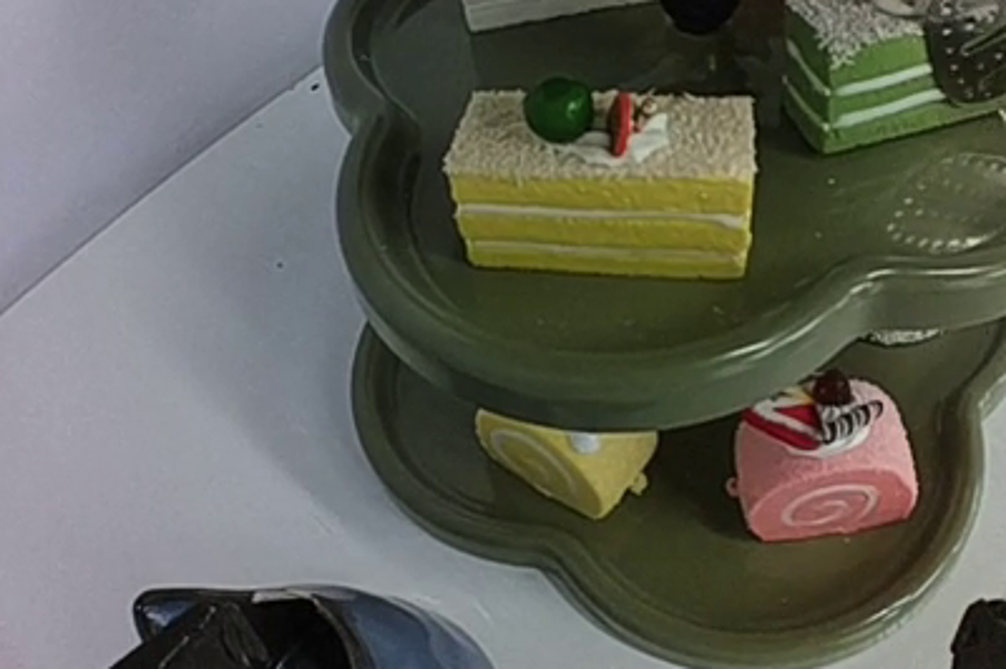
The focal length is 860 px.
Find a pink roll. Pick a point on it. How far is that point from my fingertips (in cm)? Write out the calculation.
Where the fingertips would meet: at (604, 665), depth ≈ 9.3 cm
Pink roll: at (826, 464), depth ≈ 25.0 cm
Ahead = object depth - fingertip depth = 25.0 - 9.3 = 15.7 cm
Right of the fingertips ≈ 6.7 cm
Down from the fingertips ≈ 2.1 cm
Straight-line distance = sqrt(ahead^2 + right^2 + down^2) = sqrt(15.7^2 + 6.7^2 + 2.1^2) = 17.2 cm
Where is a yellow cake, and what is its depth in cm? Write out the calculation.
Pixel: (602, 179)
Edges: (443, 173), (754, 192)
Apparent span = sqrt((754 - 443)^2 + (192 - 173)^2) = 312 px
True span ≈ 6.6 cm
Distance = focal length * true span / apparent span = 860 * 6.6 / 312 = 18.2 cm
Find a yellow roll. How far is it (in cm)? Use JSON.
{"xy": [567, 458], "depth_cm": 26.6}
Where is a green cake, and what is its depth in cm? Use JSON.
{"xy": [884, 64], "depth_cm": 20.3}
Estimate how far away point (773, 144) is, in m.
0.224
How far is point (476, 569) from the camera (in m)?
0.288
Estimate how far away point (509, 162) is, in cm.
18.1
